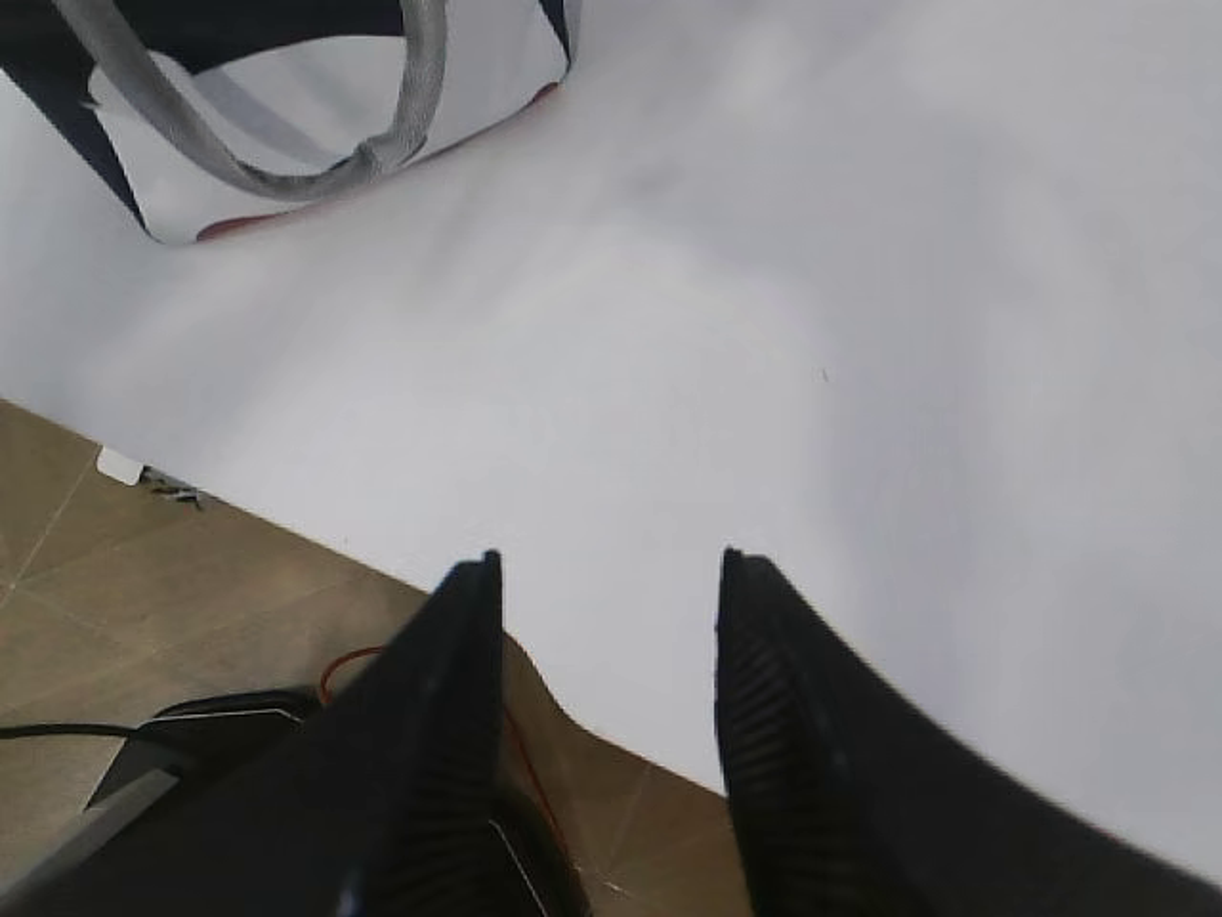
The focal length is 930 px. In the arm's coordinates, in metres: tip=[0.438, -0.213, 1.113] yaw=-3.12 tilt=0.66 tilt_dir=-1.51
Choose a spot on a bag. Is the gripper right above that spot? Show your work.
Bag: pixel (222, 113)
Going straight down, the gripper lands at: (614, 636)
Error right in the picture ≈ -0.148 m
Error up in the picture ≈ 0.195 m
Picture right, in the arm's axes = (cos(yaw), sin(yaw)) = (cos(-3.12), sin(-3.12)) = (-1.000, -0.022)
Picture up, in the arm's axes = (-sin(yaw), cos(yaw)) = (0.022, -1.000)
Move = error right × picture right + error up × picture up = -0.148 × (-1.000, -0.022) + 0.195 × (0.022, -1.000) = (0.152, -0.192) m
Goal = tip + move = (0.438, -0.213) + (0.152, -0.192) = (0.590, -0.405) m
Distance to move = √(0.152² + (-0.192)²) = 0.245 m
Lined up (within 0.02 m)? 0.245 ≥ 0.02, so no
